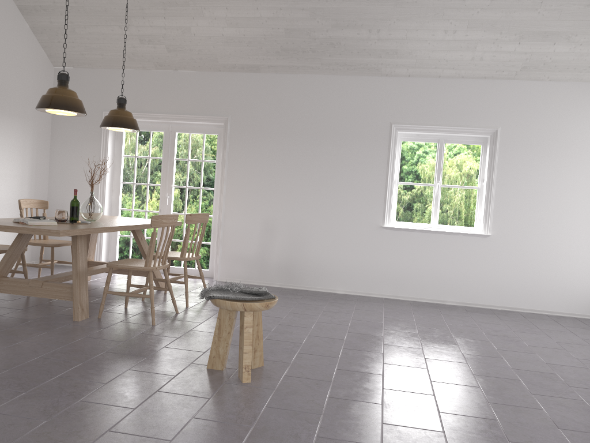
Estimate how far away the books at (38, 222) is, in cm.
420.4
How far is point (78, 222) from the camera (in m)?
4.603
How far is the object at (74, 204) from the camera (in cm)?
467.5
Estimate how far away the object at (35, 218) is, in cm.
420.6
